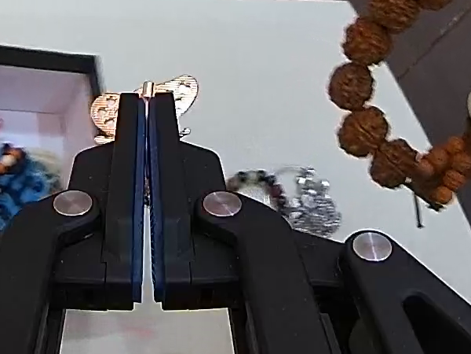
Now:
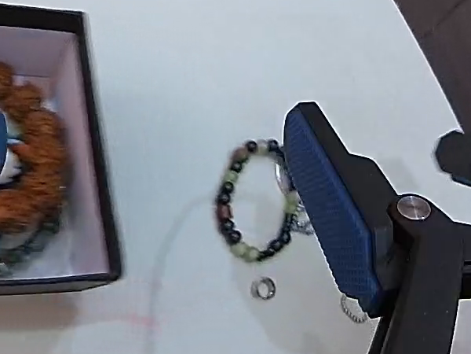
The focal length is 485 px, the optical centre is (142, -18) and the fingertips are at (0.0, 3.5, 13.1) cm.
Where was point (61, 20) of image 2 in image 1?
[75, 62]
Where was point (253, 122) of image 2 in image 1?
[243, 156]
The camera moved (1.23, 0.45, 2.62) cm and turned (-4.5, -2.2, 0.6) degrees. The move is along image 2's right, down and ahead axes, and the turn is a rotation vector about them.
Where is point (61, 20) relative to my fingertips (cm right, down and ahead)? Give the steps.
Match in image 1: (75, 62)
Lens distortion: small
Without the rotation = (75, 62) rotated by (4.5, 2.2, -0.6) degrees = (95, 24)
Shift in x = 95 - 61 = 34 px
Pixels from centre = 95 - 142 = -47 px
Depth = (focal length * move right - pixels from centre * move ahead) / shift = (485 * 1.23 - (-47) * 2.62) / 34 = (596.55 - (-123.14)) / 34 = 719.69 / 34 = 21.2 cm
Right of the camera = (x - centre x) * depth / focal length = (61 - 142) * 21.2 / 485 = -3.5 cm
Down from the camera = (y - centre y) * depth / focal length = (20 - (-18)) * 21.2 / 485 = 1.7 cm
Offset = (right, down, depth) - fingertips = (-3.5, 1.7, 21.2) - (0.0, 3.5, 13.1) = (-3.5, -1.8, 8.1) cm
Would closing now pinch that exact spot? no
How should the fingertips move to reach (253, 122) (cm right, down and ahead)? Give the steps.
Match in image 1: (243, 156)
Lens distortion: too large to triangulate
Depth: about 27.7 cm
Right of the camera: about 6.6 cm
Down from the camera: about 8.4 cm
Offset = (right, down, depth) - fingertips = (6.6, 8.4, 27.7) - (0.0, 3.5, 13.1) = (6.6, 4.9, 14.6) cm
Would closing now pinch that exact spot? no
